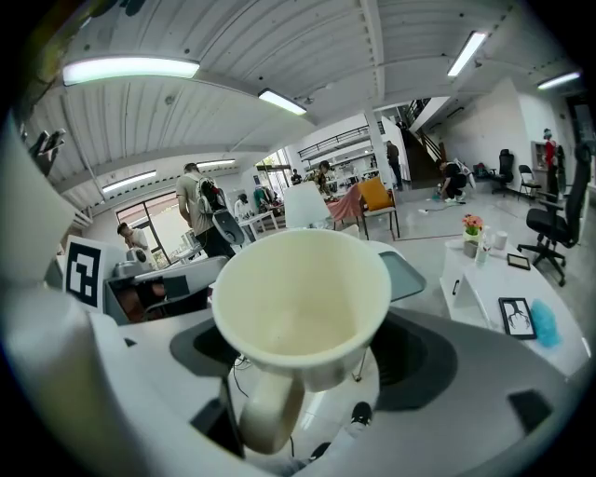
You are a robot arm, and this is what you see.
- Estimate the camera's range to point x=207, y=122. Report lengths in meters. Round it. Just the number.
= 1.9
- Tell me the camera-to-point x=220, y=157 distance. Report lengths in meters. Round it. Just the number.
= 3.3
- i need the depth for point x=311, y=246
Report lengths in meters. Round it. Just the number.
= 0.1
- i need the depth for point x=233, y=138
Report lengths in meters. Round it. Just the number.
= 2.9
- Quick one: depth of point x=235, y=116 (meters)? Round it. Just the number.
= 2.1
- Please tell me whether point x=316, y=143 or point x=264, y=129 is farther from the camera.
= point x=316, y=143
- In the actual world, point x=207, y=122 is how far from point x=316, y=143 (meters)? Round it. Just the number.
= 3.3
